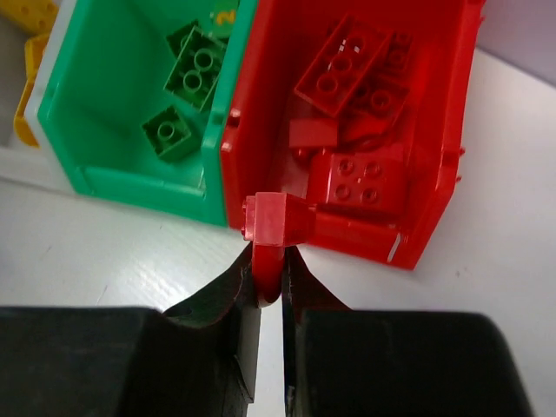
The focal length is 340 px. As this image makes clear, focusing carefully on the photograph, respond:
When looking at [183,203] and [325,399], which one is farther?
[183,203]

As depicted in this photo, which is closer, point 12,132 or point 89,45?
point 89,45

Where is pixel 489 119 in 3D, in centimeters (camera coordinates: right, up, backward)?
(14.5, 6.2, -24.0)

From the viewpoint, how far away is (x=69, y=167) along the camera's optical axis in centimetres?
22.9

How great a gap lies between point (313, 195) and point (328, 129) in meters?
0.04

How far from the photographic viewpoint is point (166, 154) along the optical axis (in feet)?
0.83

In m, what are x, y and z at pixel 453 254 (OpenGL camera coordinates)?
(0.114, -0.033, -0.229)

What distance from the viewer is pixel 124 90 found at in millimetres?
255

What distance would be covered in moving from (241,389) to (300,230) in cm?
5.8

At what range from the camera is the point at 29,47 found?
11.27 inches

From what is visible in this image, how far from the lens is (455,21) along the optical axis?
184 mm

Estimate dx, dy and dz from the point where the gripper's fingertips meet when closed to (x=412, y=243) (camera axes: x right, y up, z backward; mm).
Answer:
(76, -2, -39)

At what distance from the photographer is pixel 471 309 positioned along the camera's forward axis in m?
0.22

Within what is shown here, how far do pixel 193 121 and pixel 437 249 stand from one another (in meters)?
0.20

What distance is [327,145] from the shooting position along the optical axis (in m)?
0.22

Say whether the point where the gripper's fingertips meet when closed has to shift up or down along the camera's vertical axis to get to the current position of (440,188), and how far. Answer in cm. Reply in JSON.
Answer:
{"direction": "up", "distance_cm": 2.7}

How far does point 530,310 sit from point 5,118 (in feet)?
1.43

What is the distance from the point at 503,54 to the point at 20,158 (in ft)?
1.17

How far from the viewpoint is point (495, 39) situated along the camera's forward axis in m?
0.23

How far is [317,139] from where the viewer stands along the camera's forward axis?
219 mm

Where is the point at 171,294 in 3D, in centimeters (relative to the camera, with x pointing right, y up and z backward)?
(-8.6, -6.6, -25.6)

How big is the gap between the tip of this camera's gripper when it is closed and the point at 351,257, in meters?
0.11

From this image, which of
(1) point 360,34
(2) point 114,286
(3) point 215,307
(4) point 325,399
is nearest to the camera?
(4) point 325,399

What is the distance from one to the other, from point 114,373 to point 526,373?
0.26 metres

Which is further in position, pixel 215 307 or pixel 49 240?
pixel 49 240

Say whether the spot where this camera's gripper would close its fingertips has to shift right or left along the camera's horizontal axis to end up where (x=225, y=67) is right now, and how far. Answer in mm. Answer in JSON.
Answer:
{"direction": "left", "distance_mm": 28}

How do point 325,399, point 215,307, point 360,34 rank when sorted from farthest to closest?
point 360,34 > point 215,307 > point 325,399
